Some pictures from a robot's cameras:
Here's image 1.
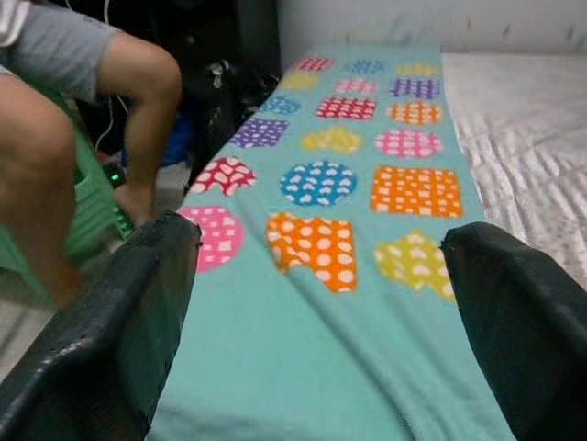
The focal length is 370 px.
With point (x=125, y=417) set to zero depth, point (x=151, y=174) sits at 37.5 inches.
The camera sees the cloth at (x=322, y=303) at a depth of 16.0 inches.
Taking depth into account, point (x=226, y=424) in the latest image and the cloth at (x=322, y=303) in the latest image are 5.9 inches apart.
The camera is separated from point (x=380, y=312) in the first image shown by 15.8 inches.
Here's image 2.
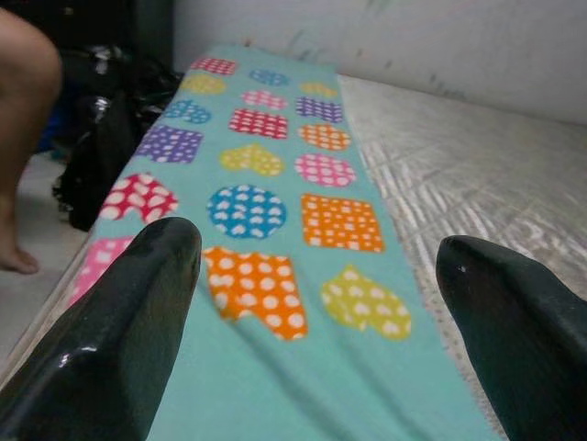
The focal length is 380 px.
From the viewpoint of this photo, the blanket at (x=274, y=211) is 23.9 inches away.
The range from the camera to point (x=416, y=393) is 15.7 inches.
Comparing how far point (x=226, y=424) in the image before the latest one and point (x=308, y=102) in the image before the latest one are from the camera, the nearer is point (x=226, y=424) in the image before the latest one.
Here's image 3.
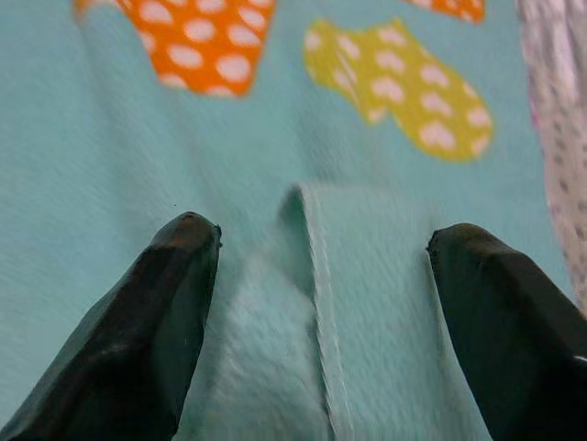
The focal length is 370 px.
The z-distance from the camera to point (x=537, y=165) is 8.1 inches.
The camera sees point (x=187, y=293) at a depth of 2.8 inches.
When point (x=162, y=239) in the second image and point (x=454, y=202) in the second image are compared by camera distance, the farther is point (x=454, y=202) in the second image.
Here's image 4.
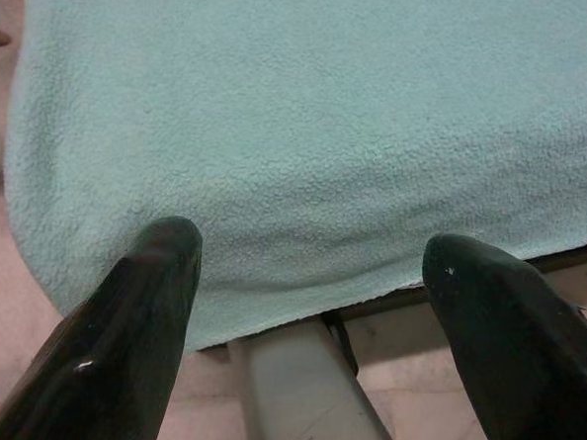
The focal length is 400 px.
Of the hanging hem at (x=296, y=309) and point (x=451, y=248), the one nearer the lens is point (x=451, y=248).
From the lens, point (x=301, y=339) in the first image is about 14.9 inches away.
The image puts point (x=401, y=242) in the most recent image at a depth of 7.2 inches.
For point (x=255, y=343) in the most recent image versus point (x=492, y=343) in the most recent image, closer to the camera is point (x=492, y=343) in the most recent image.
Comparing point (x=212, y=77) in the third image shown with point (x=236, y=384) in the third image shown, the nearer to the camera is point (x=236, y=384) in the third image shown.
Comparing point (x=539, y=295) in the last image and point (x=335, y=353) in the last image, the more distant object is point (x=335, y=353) in the last image.
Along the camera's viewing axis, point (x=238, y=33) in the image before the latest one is 8.1 inches out.
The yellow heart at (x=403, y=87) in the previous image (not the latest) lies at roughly 8.2 inches from the camera.
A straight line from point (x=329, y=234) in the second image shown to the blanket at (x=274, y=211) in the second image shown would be 3.9 inches long.
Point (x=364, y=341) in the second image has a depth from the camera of 17.2 inches.
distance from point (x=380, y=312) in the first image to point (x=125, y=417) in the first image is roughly 14.5 inches
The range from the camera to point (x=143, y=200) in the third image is 5.1 inches.
